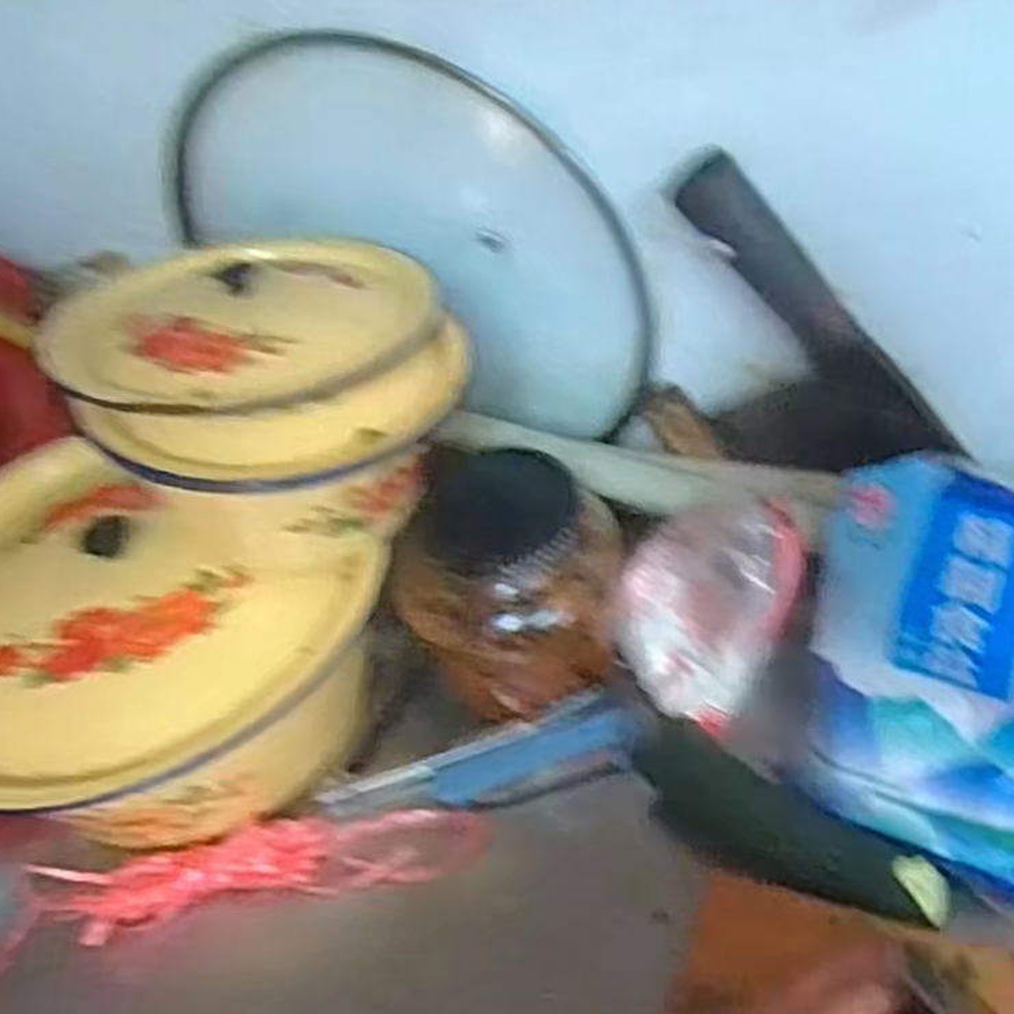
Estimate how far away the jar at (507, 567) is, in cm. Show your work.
Endpoints: (507, 448), (507, 721)
True size ≈ 14.6 cm
Apparent size = 721 - 448 = 273 px
Focal length ≈ 1080 px
Distance from the camera = focal length × true size / apparent size = 1080 × 14.6 / 273 = 57.8 cm
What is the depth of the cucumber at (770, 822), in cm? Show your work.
Endpoints: (633, 749), (939, 927)
True size ≈ 17.6 cm
Apparent size = √((939 - 633)² + (927 - 749)²) = 354 px
Distance from the camera = focal length × true size / apparent size = 1080 × 17.6 / 354 = 53.7 cm
